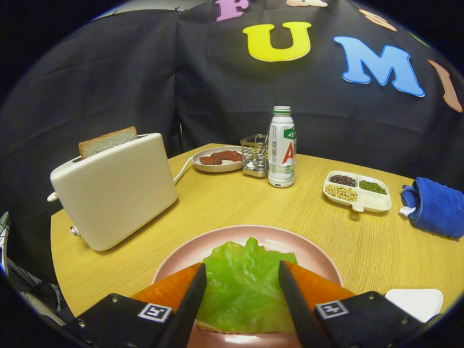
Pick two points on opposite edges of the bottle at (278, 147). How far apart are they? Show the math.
Actual size: about 6.0 cm
Edge pixels: (267, 147), (295, 147)
Apparent size = 295 - 267 = 28 px
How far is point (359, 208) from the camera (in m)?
0.275
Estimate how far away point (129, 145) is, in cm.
21.8
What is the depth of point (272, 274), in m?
0.137
